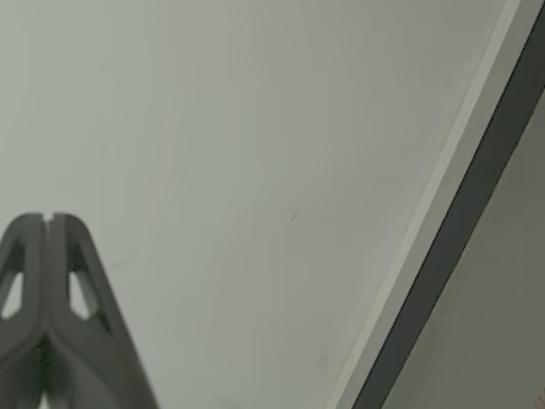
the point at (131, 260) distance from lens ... 66 cm
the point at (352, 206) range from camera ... 72 cm
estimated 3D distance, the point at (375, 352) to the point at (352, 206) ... 21 cm
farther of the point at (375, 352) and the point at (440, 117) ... the point at (375, 352)
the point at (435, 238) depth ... 76 cm
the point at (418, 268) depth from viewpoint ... 77 cm
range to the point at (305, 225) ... 71 cm
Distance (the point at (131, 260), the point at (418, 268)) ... 31 cm
